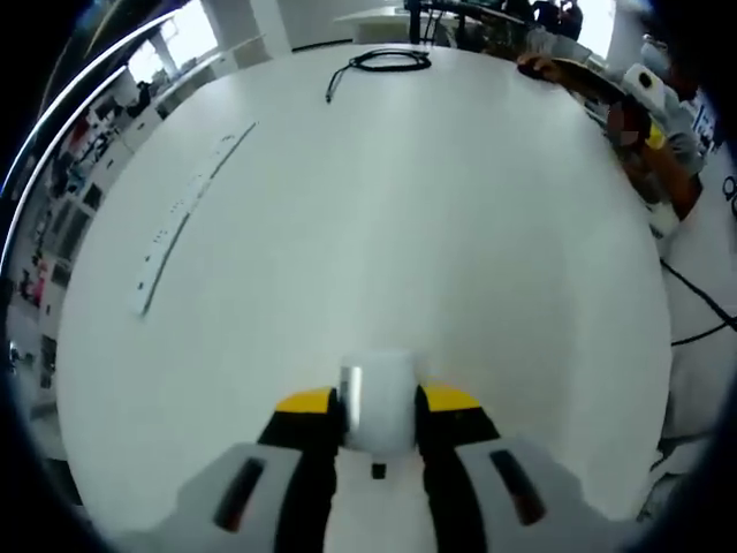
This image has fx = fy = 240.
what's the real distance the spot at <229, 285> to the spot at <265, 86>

44.5 cm

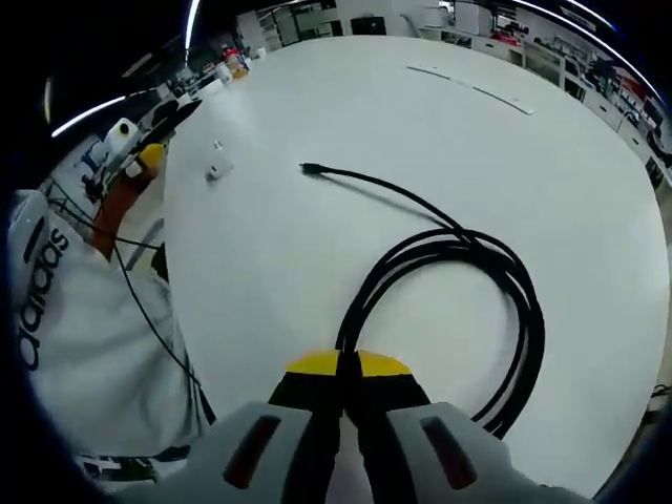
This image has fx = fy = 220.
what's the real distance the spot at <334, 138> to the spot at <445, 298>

21.5 cm

